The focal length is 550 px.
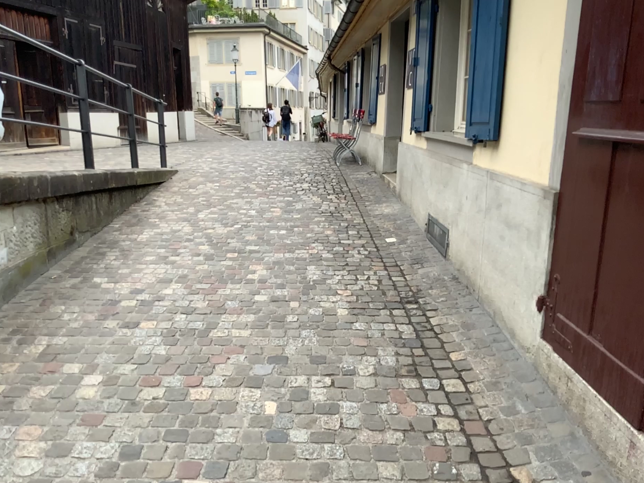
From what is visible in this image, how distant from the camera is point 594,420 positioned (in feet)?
6.71

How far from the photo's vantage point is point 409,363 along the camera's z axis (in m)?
2.88

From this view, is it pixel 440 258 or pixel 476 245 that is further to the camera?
pixel 440 258

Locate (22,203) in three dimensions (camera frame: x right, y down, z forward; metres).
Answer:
(-2.10, -0.27, 3.81)

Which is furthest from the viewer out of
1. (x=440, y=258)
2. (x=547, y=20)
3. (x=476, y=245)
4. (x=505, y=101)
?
(x=440, y=258)

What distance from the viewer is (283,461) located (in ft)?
6.91

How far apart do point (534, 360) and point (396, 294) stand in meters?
1.30

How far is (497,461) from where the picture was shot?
2.13 m

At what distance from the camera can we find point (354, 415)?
2418 mm

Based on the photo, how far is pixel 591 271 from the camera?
6.82 feet

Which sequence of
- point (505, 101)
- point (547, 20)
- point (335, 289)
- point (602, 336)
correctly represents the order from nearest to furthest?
point (602, 336)
point (547, 20)
point (505, 101)
point (335, 289)

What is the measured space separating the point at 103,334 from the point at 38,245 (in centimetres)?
128

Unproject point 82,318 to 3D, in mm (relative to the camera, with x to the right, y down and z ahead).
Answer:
(-1458, 469, 3313)

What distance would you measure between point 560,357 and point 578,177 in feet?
2.48

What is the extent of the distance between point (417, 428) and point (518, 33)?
77.8 inches

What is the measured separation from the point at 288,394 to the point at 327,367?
1.03ft

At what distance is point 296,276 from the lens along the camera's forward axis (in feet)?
13.5

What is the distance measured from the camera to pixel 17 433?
224cm

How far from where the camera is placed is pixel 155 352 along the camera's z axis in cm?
293

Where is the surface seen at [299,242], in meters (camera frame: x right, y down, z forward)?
(-0.21, 0.01, 4.98)

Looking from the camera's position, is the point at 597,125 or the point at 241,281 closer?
the point at 597,125

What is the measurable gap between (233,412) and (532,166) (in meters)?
1.79

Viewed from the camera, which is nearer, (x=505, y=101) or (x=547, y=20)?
(x=547, y=20)
